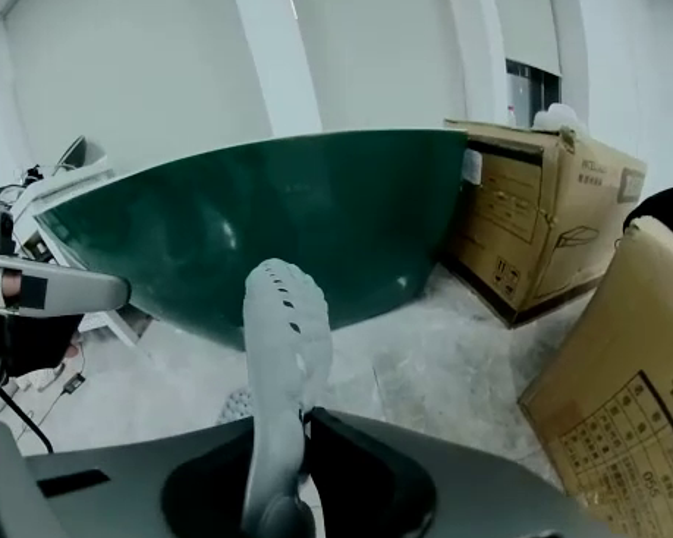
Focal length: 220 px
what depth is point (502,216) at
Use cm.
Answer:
The camera is 54.5 cm from point (502,216).
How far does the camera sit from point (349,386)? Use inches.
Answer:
About 20.2 in from the camera.
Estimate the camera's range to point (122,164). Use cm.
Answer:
Approximately 85.4 cm.
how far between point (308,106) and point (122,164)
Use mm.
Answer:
Around 1035 mm, point to point.
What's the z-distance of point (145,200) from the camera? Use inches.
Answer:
Approximately 11.7 in.
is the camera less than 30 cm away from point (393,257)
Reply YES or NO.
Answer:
NO.
